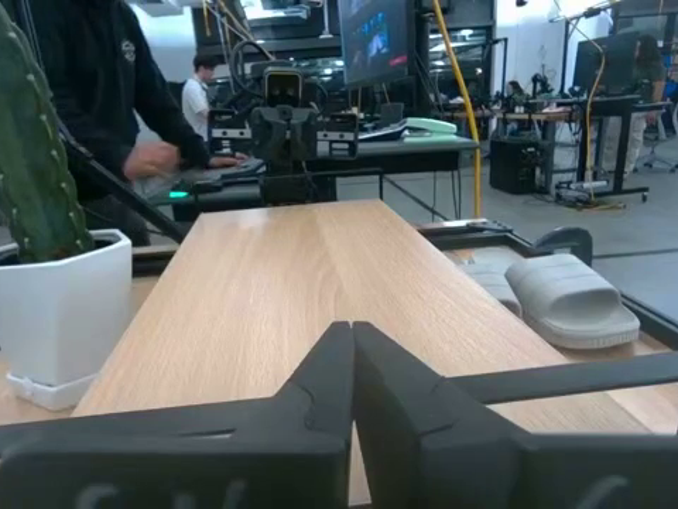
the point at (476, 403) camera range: 6.8 centimetres
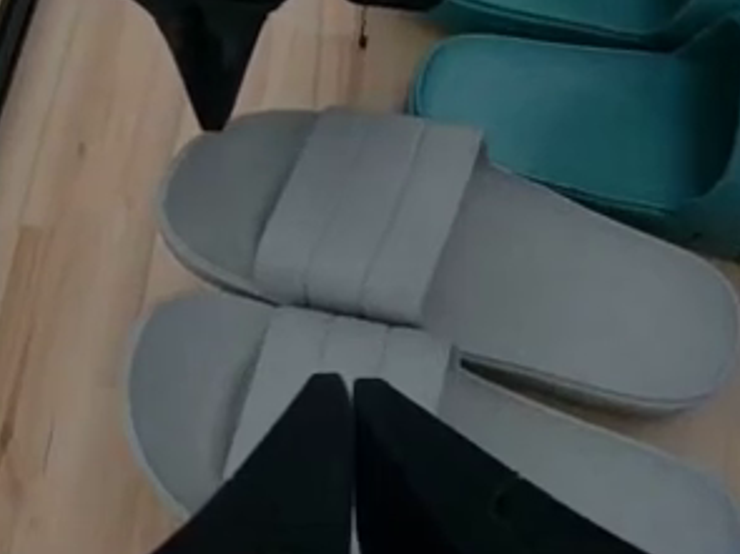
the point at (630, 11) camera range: 43.2 centimetres
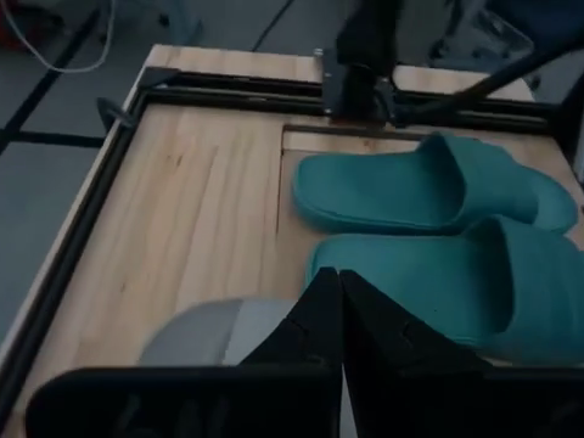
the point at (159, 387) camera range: 3.5 centimetres
